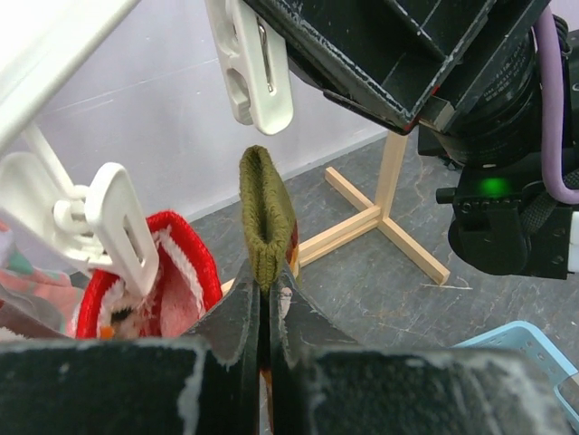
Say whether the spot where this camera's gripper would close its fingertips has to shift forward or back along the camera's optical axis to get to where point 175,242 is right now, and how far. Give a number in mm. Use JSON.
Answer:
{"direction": "back", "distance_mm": 37}

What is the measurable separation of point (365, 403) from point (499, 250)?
0.237 meters

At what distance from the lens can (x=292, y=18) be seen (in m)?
0.105

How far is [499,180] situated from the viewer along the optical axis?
227 mm

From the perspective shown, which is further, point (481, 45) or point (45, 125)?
point (45, 125)

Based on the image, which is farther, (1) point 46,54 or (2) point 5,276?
(2) point 5,276

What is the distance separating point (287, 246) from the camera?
122 mm

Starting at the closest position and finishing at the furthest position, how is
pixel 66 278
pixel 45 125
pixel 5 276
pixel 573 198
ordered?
pixel 573 198 < pixel 5 276 < pixel 45 125 < pixel 66 278

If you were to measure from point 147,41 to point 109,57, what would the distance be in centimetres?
5.0

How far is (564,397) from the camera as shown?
15.68 inches

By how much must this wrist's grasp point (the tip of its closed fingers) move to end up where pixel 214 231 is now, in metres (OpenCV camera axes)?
(-0.114, 0.004, 0.484)

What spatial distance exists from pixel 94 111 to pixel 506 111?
18.48 inches

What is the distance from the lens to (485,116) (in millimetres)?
183

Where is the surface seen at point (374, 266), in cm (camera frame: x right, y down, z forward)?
(12.4, 7.2, 57.6)

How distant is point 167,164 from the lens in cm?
58.6

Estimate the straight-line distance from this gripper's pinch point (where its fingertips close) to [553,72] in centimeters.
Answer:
14.3

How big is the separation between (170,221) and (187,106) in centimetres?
47.7

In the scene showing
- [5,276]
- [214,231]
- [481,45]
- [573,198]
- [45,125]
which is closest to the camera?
[481,45]

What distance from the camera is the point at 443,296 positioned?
540 millimetres

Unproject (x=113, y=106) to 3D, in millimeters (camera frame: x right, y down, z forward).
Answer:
(-228, -144, 495)

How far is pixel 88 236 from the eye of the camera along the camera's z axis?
0.084 m

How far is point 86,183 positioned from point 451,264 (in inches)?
21.02

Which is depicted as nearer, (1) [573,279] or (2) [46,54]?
(2) [46,54]

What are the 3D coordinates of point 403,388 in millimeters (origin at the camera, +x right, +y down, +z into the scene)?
(9, 14, 31)

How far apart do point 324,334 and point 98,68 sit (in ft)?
1.615

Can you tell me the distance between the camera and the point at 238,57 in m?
0.114

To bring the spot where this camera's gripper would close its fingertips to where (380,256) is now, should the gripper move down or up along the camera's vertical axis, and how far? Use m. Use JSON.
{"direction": "down", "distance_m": 0.040}
